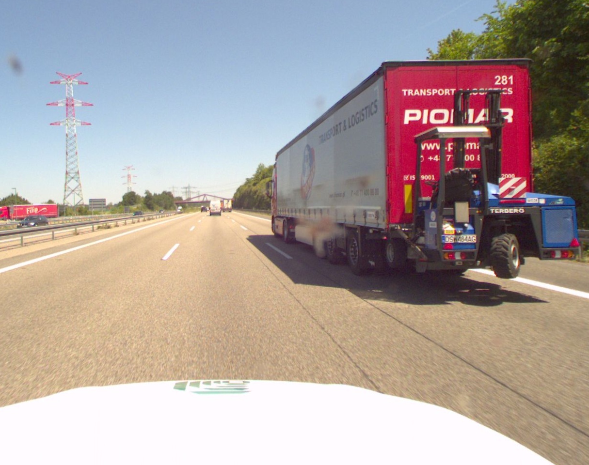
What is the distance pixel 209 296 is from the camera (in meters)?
8.06

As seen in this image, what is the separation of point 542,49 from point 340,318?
17.0 ft

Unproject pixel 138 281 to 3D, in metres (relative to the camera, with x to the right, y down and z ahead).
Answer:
(-3.32, 1.02, 9.52)

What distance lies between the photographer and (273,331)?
5.88 m

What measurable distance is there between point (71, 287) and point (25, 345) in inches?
154

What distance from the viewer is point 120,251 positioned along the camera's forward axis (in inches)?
634

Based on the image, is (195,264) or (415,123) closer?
(415,123)

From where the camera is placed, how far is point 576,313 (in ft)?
24.1

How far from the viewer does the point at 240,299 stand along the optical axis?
310 inches

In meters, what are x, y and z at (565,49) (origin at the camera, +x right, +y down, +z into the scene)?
(4.06, -2.81, 8.03)

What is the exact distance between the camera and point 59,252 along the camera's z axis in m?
15.4

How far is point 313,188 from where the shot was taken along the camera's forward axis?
1432 cm

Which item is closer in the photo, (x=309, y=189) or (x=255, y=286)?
(x=255, y=286)

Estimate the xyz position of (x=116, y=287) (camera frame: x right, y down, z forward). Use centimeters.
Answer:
(-348, 106, 870)

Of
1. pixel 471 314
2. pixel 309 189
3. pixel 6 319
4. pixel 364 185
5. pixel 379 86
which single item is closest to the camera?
pixel 6 319

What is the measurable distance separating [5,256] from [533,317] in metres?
14.3

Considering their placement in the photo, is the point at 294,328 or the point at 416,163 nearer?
the point at 294,328

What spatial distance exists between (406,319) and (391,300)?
4.36 feet

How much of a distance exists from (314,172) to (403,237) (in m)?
5.23

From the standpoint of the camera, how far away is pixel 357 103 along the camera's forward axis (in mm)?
10153

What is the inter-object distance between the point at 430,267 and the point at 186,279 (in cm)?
480

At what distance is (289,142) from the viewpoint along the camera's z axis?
1830 cm

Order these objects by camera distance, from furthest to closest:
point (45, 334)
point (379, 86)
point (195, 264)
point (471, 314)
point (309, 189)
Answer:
1. point (309, 189)
2. point (195, 264)
3. point (379, 86)
4. point (471, 314)
5. point (45, 334)
